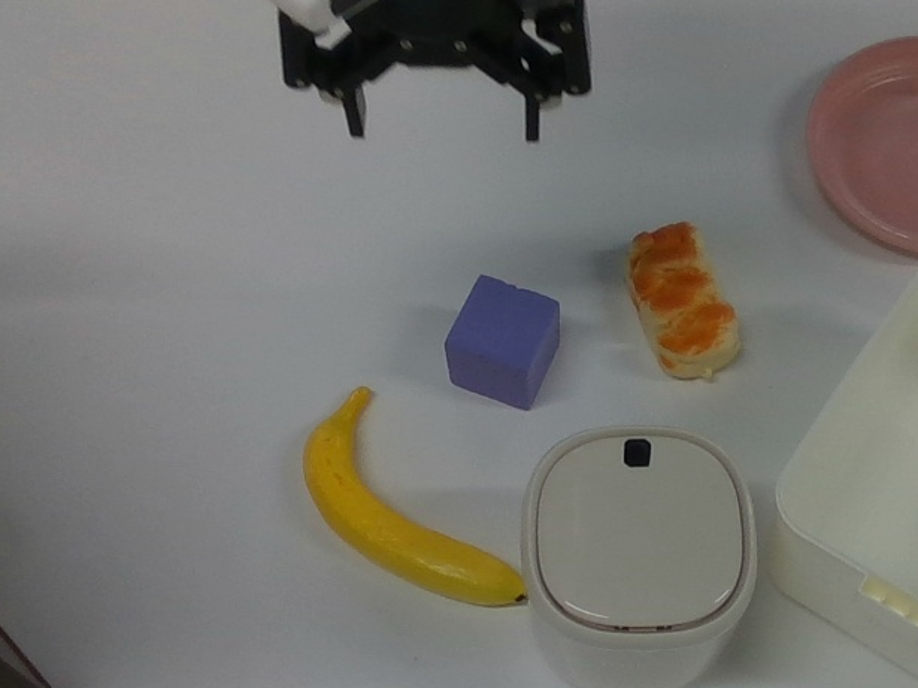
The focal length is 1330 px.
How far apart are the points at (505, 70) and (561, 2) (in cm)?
4.5
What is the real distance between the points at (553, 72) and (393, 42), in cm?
8.6
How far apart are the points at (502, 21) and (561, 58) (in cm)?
3.7
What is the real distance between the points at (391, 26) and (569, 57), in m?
0.10
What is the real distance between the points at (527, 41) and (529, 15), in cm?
3.8
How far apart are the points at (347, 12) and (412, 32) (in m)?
0.05
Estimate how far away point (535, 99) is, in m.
0.67
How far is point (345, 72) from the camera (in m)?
0.66
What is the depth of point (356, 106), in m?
0.69
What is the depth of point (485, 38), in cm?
63.2
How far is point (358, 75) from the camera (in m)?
0.65
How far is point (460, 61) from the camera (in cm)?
65.0
